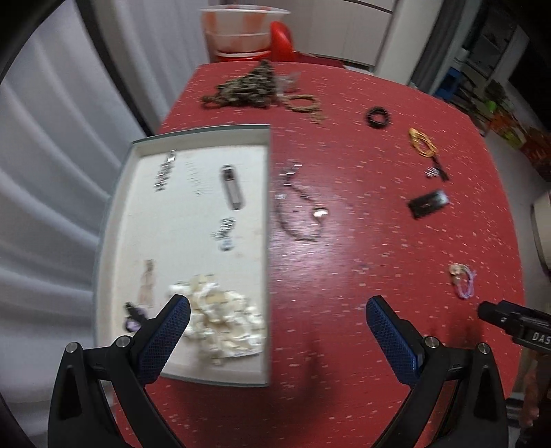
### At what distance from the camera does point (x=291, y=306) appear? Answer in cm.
21.3 cm from the camera.

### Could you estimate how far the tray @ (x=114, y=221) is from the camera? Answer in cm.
Estimated at 22.0 cm.

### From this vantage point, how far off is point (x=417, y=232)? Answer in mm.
Its depth is about 241 mm.

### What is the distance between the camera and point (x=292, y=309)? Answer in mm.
It's 212 mm away.

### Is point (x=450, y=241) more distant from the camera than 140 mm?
yes

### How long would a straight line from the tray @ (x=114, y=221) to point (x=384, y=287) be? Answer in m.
Roughly 0.348 m in a straight line.

